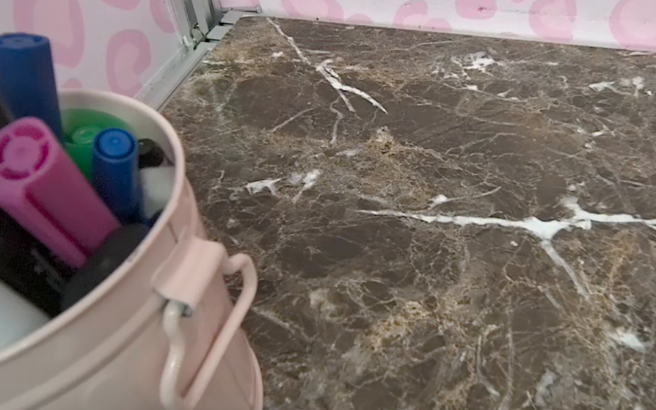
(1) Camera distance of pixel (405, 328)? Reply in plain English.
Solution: The camera is 22.5 cm from pixel (405, 328).
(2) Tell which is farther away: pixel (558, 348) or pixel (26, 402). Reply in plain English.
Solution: The more distant is pixel (558, 348).
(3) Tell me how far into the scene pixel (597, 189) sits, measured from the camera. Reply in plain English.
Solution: 26.5 cm.
